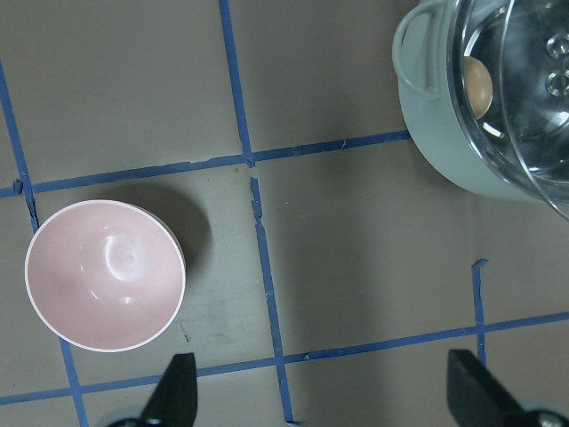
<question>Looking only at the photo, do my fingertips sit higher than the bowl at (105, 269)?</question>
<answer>No.</answer>
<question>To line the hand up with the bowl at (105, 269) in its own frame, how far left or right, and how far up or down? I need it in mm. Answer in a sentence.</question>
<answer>To line the gripper up with the bowl at (105, 269) in its own frame, it should move 209 millimetres left and 31 millimetres down.</answer>
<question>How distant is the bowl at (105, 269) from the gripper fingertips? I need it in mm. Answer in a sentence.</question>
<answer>Distance from the claw tips to the bowl at (105, 269) is estimated at 354 millimetres.</answer>
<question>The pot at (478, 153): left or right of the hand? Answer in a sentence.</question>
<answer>For alignment with the pot at (478, 153), the direction of travel is right.</answer>
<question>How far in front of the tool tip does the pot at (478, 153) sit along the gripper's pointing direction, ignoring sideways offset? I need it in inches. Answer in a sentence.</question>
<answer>Along the tool axis, the pot at (478, 153) sits beyond the tool tip by 6.7 inches.</answer>
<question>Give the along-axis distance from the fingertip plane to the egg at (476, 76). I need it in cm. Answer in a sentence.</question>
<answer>Ignoring sideways offset, the egg at (476, 76) is ahead of the fingertips along the tool axis by 22.3 centimetres.</answer>
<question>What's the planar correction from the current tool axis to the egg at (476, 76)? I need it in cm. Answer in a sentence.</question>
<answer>The sideways and vertical offset from the gripper's axis to the egg at (476, 76) is 15.7 centimetres right and 15.9 centimetres up.</answer>
